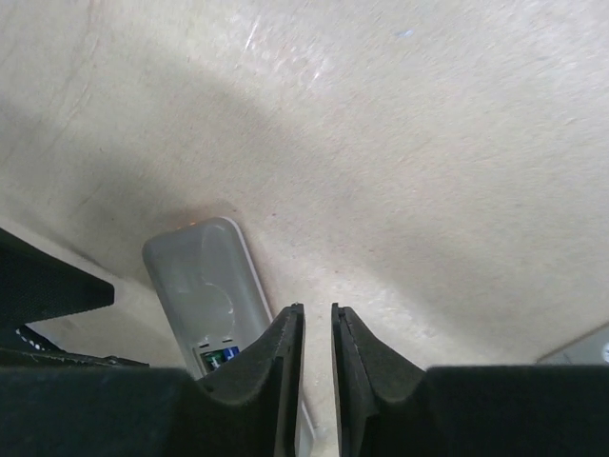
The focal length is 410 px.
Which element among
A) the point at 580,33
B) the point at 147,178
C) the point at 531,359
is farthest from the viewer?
the point at 147,178

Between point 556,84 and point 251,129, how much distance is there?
0.421 ft

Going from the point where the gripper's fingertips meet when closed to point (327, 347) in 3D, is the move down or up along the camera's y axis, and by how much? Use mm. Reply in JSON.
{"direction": "down", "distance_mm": 31}

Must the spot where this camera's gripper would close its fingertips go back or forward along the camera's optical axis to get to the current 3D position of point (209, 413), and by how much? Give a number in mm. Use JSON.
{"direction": "back", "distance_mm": 111}

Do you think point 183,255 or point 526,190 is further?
point 183,255

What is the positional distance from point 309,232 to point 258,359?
4.31 inches

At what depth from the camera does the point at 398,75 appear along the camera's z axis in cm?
17.1

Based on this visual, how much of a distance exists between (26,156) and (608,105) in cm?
27.4

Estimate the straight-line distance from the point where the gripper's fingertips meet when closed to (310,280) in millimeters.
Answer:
53

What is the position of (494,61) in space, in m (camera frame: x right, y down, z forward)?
(0.076, -0.067, 0.162)

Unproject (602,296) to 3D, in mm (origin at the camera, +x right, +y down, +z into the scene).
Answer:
(129, 29, 171)

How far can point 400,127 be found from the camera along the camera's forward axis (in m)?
0.18

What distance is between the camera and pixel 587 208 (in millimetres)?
165

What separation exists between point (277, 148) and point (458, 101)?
0.08 m

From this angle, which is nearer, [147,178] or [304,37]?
[304,37]

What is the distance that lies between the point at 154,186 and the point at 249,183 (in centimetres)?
5.0

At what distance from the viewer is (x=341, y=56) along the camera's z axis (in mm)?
175

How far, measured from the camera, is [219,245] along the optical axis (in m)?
0.19

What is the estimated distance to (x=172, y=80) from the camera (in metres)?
0.20

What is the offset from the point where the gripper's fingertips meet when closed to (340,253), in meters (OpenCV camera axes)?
(0.012, -0.016, 0.046)

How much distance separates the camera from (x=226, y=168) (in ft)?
0.65

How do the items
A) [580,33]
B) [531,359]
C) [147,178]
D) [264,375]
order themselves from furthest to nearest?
[147,178] > [531,359] > [580,33] > [264,375]

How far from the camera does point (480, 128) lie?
0.17 m

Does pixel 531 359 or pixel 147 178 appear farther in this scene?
pixel 147 178

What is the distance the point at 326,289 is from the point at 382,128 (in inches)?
3.13

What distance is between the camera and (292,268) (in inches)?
7.93

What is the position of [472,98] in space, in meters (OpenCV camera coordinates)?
(0.069, -0.053, 0.167)
